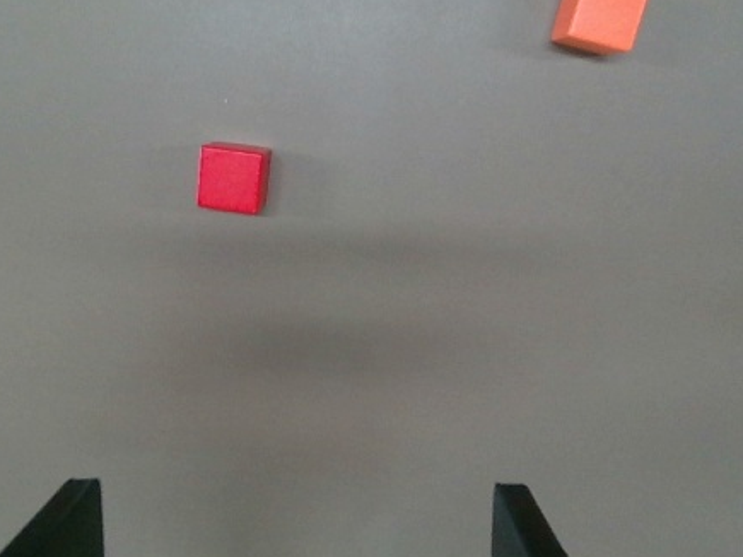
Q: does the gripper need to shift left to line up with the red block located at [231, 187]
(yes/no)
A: yes
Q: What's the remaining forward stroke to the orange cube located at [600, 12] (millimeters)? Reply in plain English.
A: Counting only the direction the gripper points, the orange cube located at [600, 12] is ahead of the jaw tips by 342 millimeters.
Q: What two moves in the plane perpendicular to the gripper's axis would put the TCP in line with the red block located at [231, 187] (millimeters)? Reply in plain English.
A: To center the red block located at [231, 187] on the tool axis, the gripper moves 77 millimeters to the left and 77 millimeters up.
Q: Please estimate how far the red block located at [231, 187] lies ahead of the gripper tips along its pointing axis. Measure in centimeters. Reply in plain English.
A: The axial distance from the jaws to the red block located at [231, 187] is 36.2 centimeters.
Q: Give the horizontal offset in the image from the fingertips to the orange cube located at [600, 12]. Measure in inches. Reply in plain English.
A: To be in line with the orange cube located at [600, 12], the fingertips should slide 7.9 inches to the right.
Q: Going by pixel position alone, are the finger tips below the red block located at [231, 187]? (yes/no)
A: Yes.
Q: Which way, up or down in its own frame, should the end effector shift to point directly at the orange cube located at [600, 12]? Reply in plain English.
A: To aim directly at the orange cube located at [600, 12], the end effector must shift, in its own frame, up.
